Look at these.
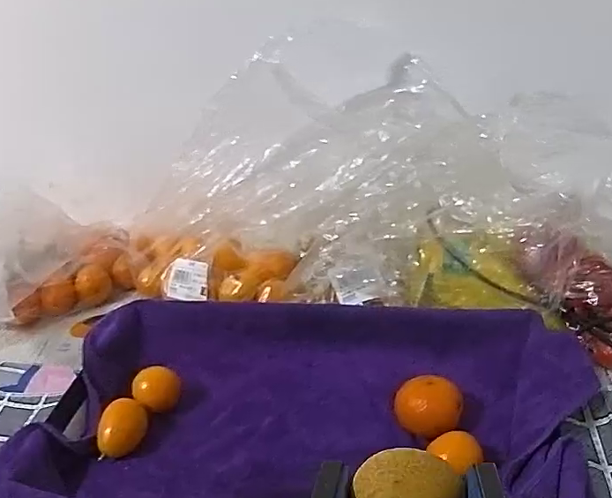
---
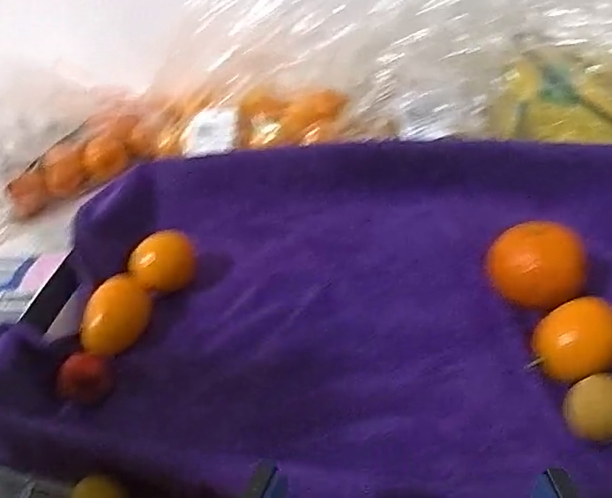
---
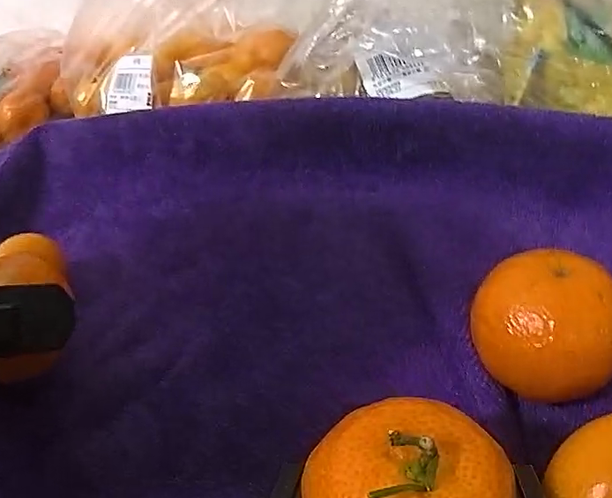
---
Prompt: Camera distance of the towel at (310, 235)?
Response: Somewhere near 19.7 centimetres.

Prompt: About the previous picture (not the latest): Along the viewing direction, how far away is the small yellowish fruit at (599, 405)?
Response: Somewhere near 15.6 centimetres.

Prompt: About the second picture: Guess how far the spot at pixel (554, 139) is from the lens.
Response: That's 28.9 centimetres.

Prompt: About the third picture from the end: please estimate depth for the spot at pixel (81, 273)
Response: That's 52.4 centimetres.

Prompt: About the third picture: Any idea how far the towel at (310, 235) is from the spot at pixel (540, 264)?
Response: approx 9.0 centimetres

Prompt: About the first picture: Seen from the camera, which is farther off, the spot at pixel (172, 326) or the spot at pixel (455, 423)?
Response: The spot at pixel (172, 326) is further away.

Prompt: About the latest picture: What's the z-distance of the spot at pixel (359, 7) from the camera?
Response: Somewhere near 24.1 centimetres.

